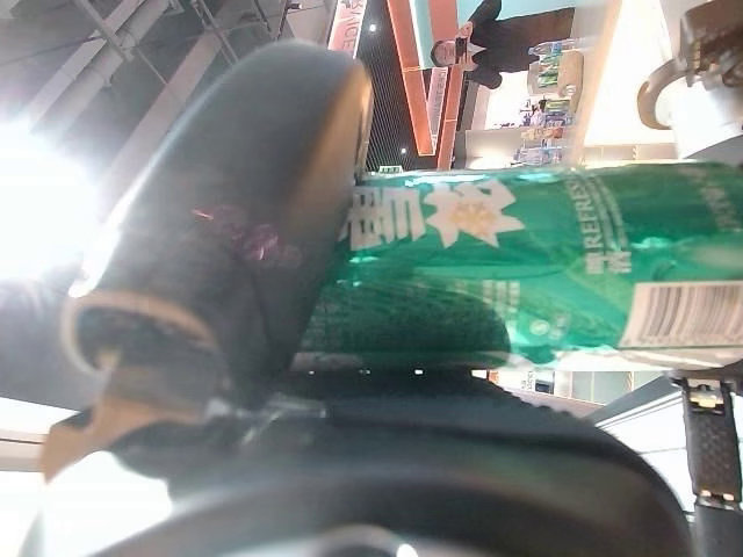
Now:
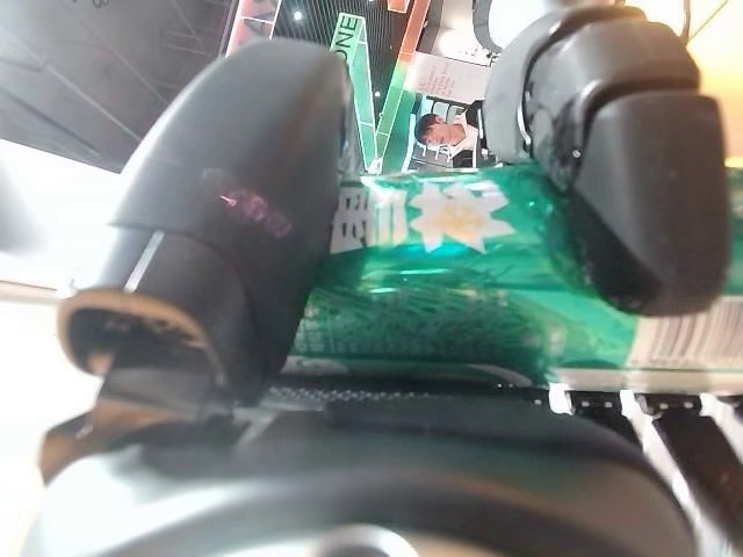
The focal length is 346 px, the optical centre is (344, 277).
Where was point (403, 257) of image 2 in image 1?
moved
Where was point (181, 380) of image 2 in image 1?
moved
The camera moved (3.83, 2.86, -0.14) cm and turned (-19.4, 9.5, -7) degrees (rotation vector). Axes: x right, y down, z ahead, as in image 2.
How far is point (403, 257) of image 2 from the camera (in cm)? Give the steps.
Match in image 1: it moved, so can't triangulate
Depth ≈ 7.2 cm
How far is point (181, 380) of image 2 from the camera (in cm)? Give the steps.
Match in image 1: it moved, so can't triangulate
Depth ≈ 5.1 cm
